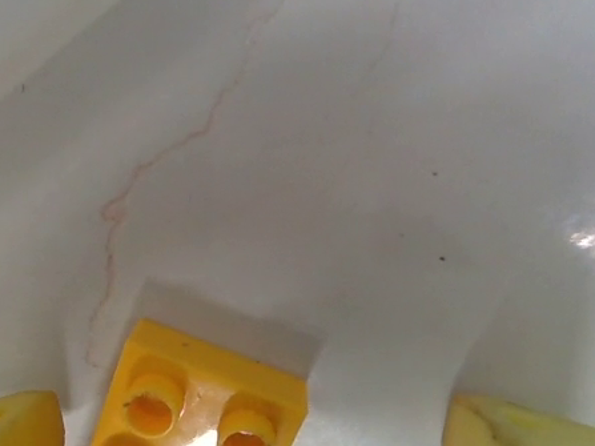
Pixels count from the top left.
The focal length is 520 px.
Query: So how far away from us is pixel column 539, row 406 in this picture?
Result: Roughly 9.5cm.
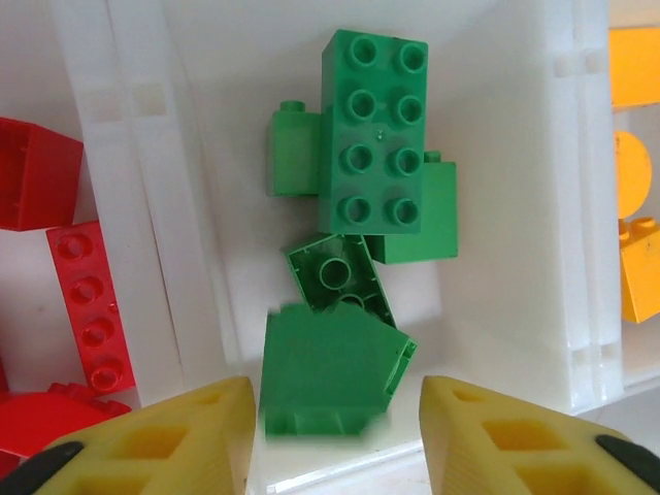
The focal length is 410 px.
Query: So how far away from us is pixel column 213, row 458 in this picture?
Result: Roughly 6.6cm.
